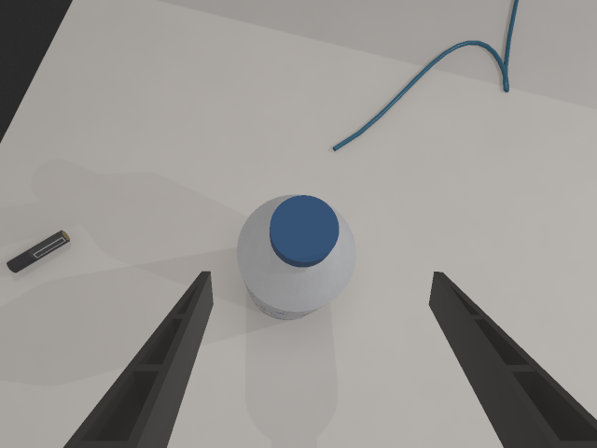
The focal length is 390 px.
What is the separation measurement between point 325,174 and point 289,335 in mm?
139

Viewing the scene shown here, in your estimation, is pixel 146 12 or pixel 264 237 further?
pixel 146 12

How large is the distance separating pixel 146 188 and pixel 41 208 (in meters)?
0.083

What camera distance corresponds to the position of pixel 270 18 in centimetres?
38.5

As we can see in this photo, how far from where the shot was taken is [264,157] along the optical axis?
0.344 m

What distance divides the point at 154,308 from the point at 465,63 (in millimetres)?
364

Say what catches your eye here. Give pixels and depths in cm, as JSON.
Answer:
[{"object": "battery", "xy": [37, 251], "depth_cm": 29.7}, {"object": "bottle", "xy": [298, 245], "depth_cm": 16.7}]

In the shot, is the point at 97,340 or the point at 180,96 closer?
the point at 97,340

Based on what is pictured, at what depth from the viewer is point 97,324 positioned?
0.296 metres

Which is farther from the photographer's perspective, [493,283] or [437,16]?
[437,16]

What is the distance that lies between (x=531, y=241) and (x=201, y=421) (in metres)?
0.306

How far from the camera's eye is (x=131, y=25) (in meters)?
0.371

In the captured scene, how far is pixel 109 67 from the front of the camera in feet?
1.170

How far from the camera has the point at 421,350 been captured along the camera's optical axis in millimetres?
308

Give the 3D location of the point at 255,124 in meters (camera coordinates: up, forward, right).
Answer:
(0.089, 0.352, -0.039)

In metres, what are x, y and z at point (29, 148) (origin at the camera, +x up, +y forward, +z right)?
(0.063, 0.330, -0.226)

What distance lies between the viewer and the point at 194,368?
29.2 centimetres

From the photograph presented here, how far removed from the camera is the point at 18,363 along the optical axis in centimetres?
28.4
